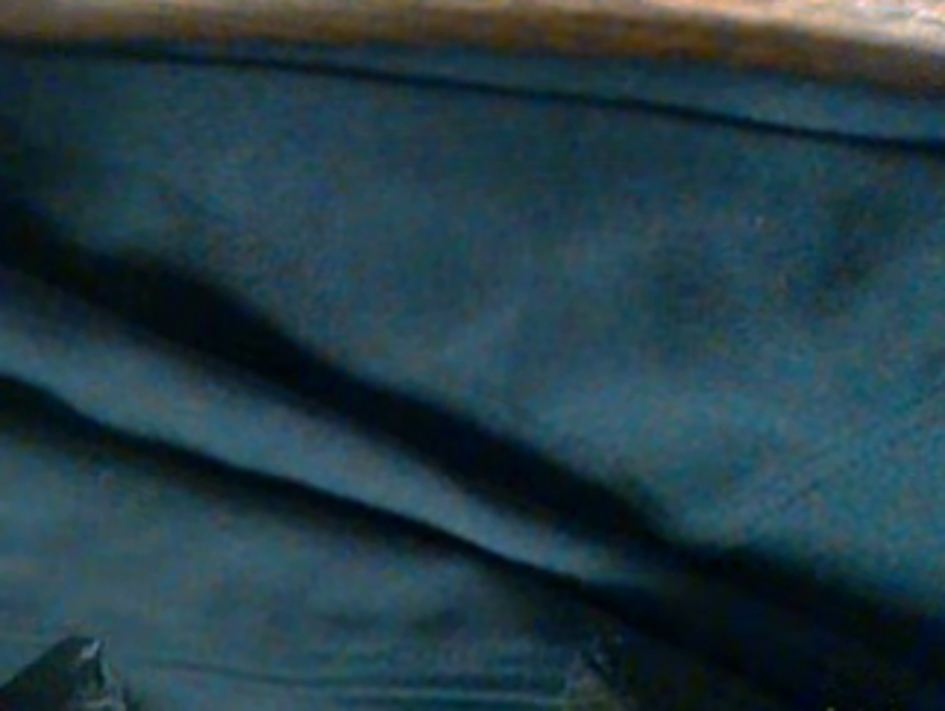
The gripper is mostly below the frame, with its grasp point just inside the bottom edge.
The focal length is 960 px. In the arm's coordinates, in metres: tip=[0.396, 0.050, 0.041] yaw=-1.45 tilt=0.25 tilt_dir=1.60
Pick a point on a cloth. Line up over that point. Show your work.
Cloth: pixel (324, 371)
Where the gripper would land: (415, 473)
Gap right in the image ≈ -0.015 m
Gap up in the image ≈ 0.012 m
Image right, in the arm's axes = (cos(yaw), sin(yaw)) = (cos(-1.45), sin(-1.45)) = (0.121, -0.993)
Image up, in the arm's axes = (-sin(yaw), cos(yaw)) = (0.993, 0.121)
Move = gap right × image right + gap up × image up = -0.015 × (0.121, -0.993) + 0.012 × (0.993, 0.121) = (0.010, 0.016) m
New position = tip + move = (0.396, 0.050) + (0.010, 0.016) = (0.406, 0.066) m
Distance to move = √(0.010² + 0.016²) = 0.019 m
Already lined up (within 0.02 m)? 0.019 < 0.02, so yes
